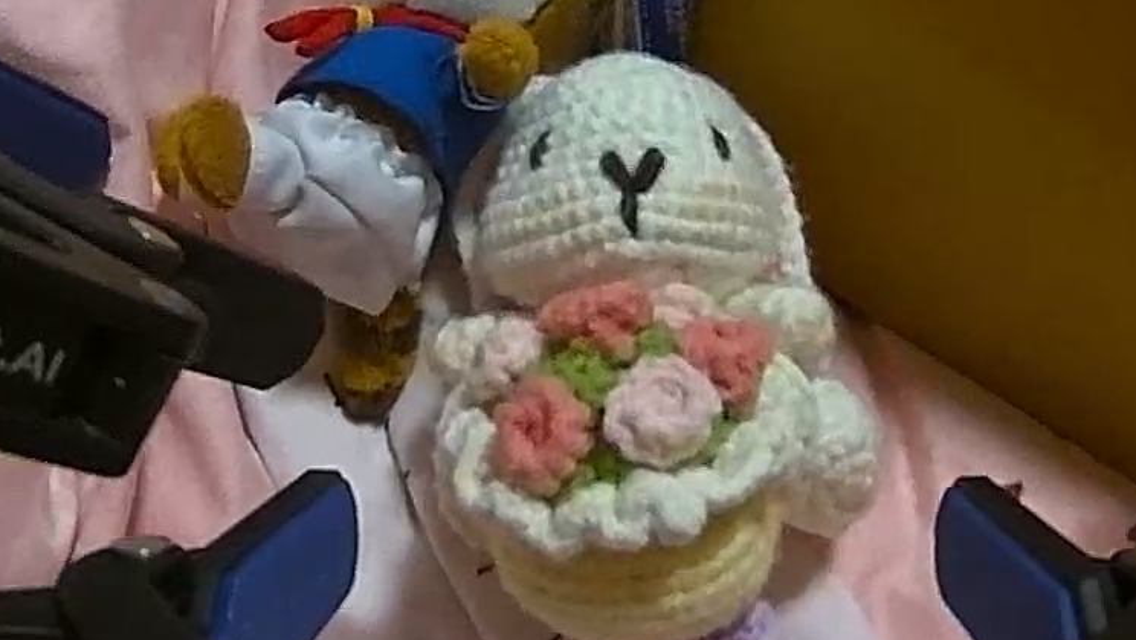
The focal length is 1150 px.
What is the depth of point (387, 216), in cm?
21.9
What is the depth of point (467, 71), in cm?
21.9
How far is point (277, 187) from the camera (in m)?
0.209
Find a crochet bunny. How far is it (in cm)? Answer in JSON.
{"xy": [640, 416], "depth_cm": 17.2}
